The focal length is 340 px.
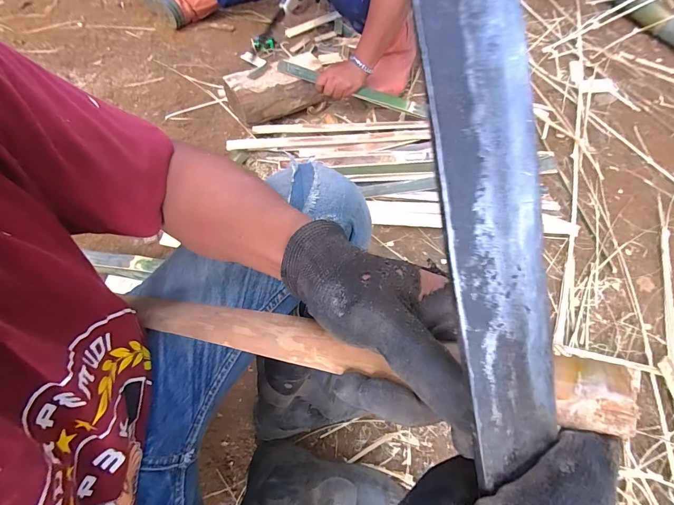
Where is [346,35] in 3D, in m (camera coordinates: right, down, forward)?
(0.034, -0.800, 1.255)

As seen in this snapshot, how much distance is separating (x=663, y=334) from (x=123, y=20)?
1.847m

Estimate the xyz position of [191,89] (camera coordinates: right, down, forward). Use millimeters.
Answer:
(-449, -503, 1051)

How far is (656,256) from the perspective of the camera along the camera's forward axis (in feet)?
2.628

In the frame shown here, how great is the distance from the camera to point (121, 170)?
0.255 meters

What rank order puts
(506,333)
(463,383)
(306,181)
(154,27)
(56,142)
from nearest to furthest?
1. (506,333)
2. (463,383)
3. (56,142)
4. (306,181)
5. (154,27)

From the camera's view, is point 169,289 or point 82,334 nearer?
point 82,334

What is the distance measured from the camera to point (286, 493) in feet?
1.448

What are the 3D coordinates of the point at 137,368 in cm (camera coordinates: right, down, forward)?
(-18.1, 10.6, 31.1)

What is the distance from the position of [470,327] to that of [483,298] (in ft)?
0.037

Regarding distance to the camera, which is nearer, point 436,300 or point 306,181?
point 436,300

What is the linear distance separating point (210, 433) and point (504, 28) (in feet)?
2.254

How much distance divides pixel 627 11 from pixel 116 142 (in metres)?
1.749

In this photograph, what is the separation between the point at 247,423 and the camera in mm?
619

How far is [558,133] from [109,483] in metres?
1.220

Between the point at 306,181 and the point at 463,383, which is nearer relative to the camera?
the point at 463,383

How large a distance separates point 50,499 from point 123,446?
0.064 meters

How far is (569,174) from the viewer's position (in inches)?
36.41

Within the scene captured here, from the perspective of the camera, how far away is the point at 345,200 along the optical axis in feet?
1.077

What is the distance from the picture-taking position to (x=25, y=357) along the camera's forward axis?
19.1cm

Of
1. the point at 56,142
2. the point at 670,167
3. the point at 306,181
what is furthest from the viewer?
the point at 670,167

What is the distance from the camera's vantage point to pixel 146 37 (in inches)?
45.34

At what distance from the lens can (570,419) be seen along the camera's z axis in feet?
0.449
